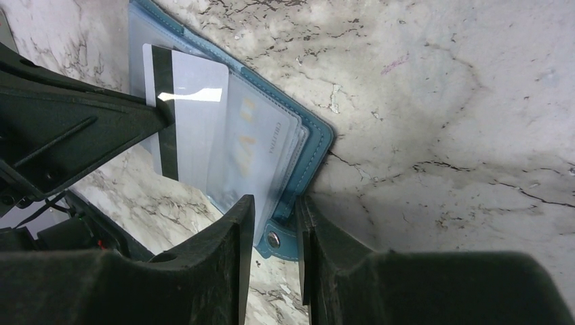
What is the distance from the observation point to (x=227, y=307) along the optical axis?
0.080 metres

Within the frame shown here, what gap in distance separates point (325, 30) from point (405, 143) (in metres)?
0.053

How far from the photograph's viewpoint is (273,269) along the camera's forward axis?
0.640 ft

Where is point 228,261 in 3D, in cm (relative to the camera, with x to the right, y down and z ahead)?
(-1.7, 2.7, 8.1)

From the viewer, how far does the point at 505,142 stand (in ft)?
0.297

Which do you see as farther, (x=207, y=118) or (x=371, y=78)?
(x=207, y=118)

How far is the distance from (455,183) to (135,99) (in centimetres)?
17.5

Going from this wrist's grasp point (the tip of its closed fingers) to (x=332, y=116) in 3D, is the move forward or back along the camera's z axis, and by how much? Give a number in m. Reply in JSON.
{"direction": "back", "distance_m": 0.024}

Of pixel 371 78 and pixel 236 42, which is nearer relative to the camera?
pixel 371 78

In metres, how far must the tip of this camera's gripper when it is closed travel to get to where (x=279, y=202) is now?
0.011

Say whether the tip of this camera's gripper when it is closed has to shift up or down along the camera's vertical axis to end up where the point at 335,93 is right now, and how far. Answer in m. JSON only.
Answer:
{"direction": "up", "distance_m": 0.048}

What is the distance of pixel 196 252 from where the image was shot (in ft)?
0.251

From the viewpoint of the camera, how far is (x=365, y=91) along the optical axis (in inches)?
4.42

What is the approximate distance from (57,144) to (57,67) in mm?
206

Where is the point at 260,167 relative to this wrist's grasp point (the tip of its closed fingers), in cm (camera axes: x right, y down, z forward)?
(-0.9, -1.7, 0.9)

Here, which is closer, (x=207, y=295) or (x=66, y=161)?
(x=207, y=295)

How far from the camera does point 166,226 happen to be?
28.2 centimetres

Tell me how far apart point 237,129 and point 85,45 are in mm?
191

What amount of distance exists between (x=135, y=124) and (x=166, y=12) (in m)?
0.067

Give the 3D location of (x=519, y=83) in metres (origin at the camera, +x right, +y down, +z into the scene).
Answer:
(0.066, -0.023, 0.083)

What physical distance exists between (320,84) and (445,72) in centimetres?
4.8

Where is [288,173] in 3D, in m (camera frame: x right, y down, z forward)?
(-0.001, 0.005, 0.149)

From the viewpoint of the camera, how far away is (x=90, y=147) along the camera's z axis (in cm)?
17.0

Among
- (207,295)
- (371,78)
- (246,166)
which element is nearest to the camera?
(207,295)

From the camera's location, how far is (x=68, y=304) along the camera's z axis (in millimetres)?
30

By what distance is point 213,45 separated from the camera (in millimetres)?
152

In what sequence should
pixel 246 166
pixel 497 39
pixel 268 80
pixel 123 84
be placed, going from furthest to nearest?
pixel 123 84
pixel 246 166
pixel 268 80
pixel 497 39
